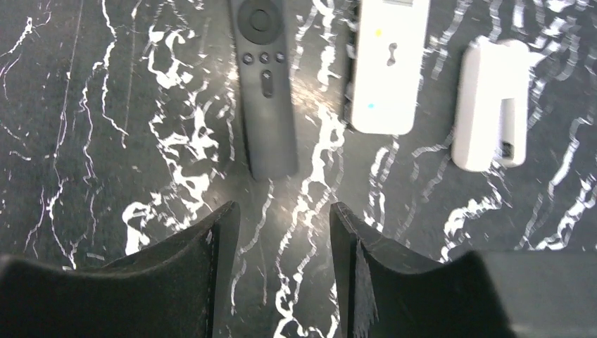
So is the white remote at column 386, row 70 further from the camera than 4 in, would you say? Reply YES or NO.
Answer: YES
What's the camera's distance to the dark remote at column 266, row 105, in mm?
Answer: approximately 240 mm
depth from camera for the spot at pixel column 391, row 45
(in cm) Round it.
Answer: approximately 22 cm
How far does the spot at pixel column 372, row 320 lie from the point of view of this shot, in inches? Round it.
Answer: approximately 3 in
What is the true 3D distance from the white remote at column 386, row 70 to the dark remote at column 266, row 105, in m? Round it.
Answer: approximately 0.10 m
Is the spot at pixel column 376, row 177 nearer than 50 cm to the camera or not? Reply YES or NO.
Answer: YES
